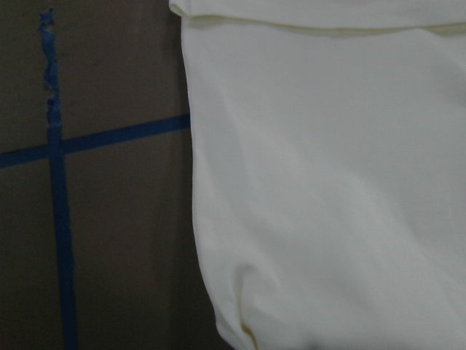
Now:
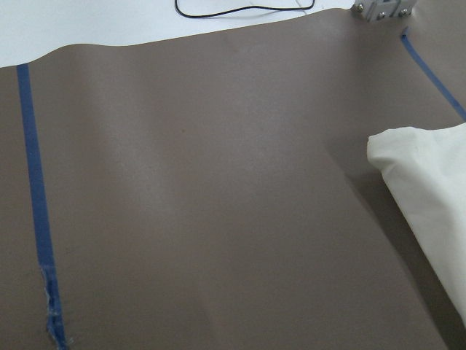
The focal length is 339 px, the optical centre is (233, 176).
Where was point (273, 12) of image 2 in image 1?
out of view
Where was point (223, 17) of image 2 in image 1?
out of view
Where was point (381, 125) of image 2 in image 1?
out of view
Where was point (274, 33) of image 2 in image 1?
out of view
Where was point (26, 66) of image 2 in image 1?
out of view
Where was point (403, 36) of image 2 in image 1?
out of view
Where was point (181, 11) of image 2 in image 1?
out of view
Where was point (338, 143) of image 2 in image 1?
out of view
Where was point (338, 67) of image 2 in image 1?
out of view
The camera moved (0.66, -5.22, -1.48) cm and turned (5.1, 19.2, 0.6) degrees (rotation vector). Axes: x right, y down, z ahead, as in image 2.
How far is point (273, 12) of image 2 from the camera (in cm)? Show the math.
In image 1: out of view, so can't triangulate
Depth by eye ≈ 56.7 cm
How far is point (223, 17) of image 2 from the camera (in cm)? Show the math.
In image 1: out of view, so can't triangulate
Depth by eye ≈ 54.7 cm
